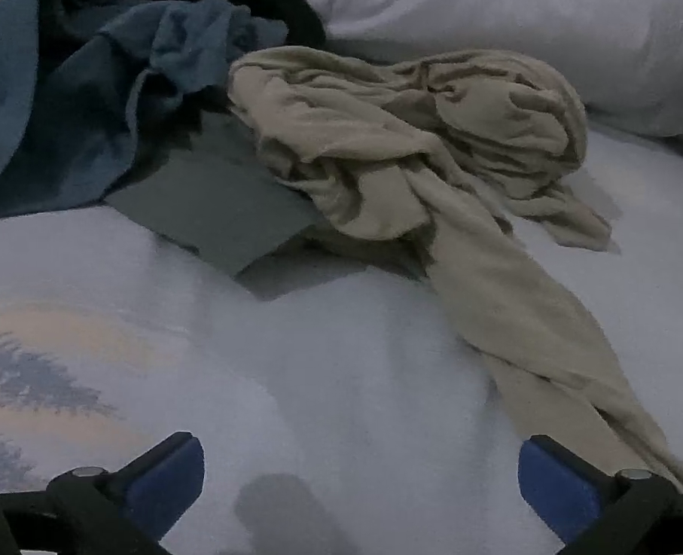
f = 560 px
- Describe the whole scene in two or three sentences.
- A bunched, twisted tan cloth stretches across a pale sheet towards the lower right, with blue-grey fabric and a flat grey-green piece to its left. A pale, pillow-like shape sits at the top right, and the sheet has a faint yellow and blue pattern at the lower left. Two dark gripper fingers with blue pads reach in from the bottom corners, and the lighting is dim.
- Work out how far the spot at (54, 211) is from the camera's viewpoint. Answer in a sentence.
- The spot at (54, 211) appears at a camera distance of 243 millimeters.
- Not the pixel distance, the real one: how far is the spot at (54, 211) from the spot at (115, 544)? Answer in a sentence.
- The direct distance between the spot at (54, 211) and the spot at (115, 544) works out to 214 millimeters.
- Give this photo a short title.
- Crumpled cloths on a pale sheet
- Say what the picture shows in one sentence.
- A twisted tan cloth and a crumpled blue-grey cloth lie on a pale sheet, with two blue-padded gripper fingers at the bottom of the view.
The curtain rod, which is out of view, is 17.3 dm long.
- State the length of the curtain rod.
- 17.3 dm
